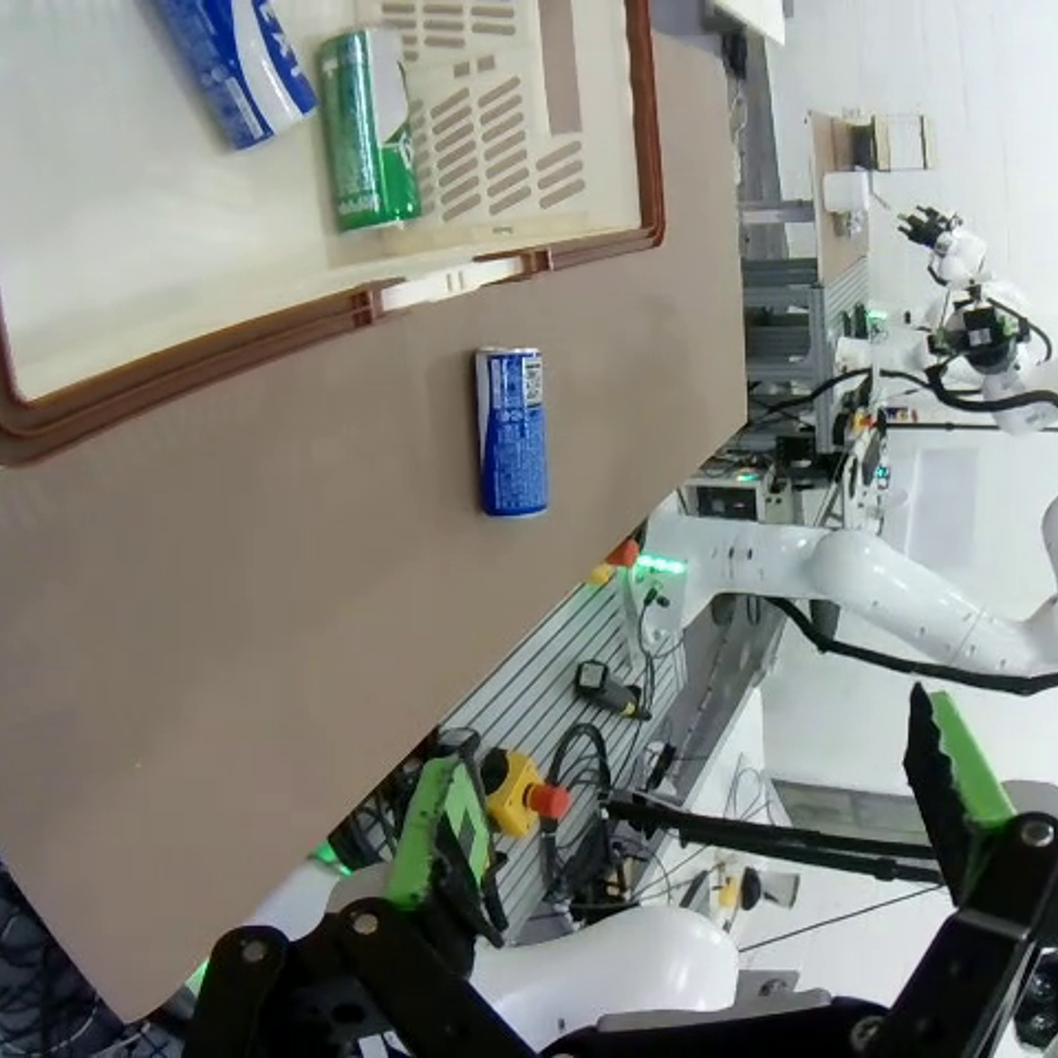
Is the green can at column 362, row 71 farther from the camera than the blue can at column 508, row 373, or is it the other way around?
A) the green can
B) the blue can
B) the blue can
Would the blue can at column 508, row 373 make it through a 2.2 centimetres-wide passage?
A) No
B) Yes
A) No
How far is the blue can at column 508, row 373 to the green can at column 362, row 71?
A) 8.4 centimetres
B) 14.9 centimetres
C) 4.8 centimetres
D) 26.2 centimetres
D) 26.2 centimetres
